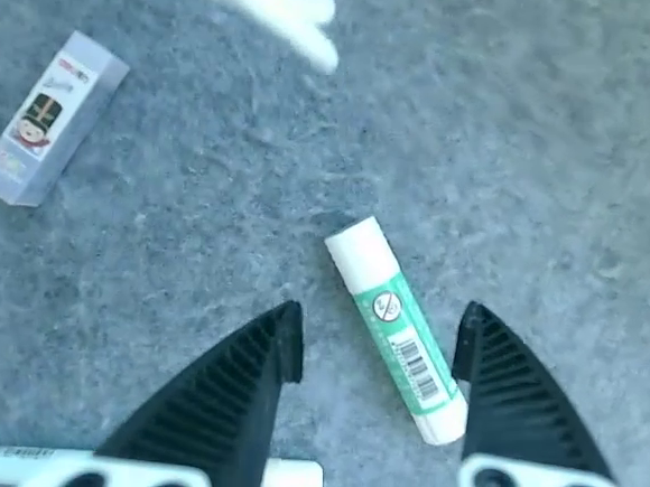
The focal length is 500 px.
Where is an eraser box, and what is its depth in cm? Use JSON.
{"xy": [52, 119], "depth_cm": 16.8}
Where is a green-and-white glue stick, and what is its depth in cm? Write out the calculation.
Location: (395, 329)
Opposite edges: (348, 227), (455, 440)
Size in pixels = √((455 − 348)² + (440 − 227)²) = 238 px
Real size ≈ 8.2 cm
Distance from the camera = focal length × real size / size in pixels = 500 × 8.2 / 238 = 17.2 cm
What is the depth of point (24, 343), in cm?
18.3
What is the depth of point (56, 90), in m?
0.17
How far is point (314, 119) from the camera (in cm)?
18.8
